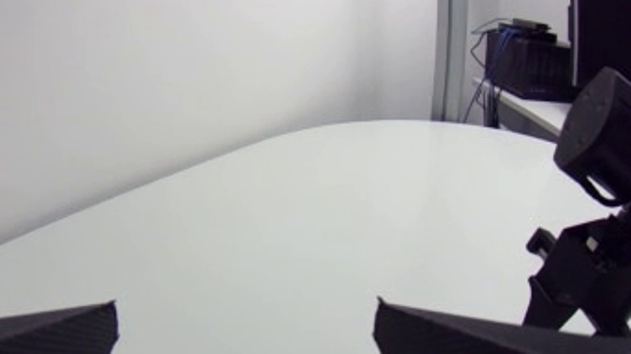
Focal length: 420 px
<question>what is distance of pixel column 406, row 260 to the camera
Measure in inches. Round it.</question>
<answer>18 in</answer>
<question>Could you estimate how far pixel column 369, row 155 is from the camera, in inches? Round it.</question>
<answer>30 in</answer>
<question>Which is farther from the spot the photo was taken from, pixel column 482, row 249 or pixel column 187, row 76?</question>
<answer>Pixel column 187, row 76</answer>
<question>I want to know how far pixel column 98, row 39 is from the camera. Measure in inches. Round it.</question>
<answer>20 in</answer>
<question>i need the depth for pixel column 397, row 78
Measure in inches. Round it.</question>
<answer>47 in</answer>
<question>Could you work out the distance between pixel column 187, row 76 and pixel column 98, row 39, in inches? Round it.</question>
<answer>7 in</answer>
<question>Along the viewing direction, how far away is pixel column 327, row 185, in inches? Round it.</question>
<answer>25 in</answer>
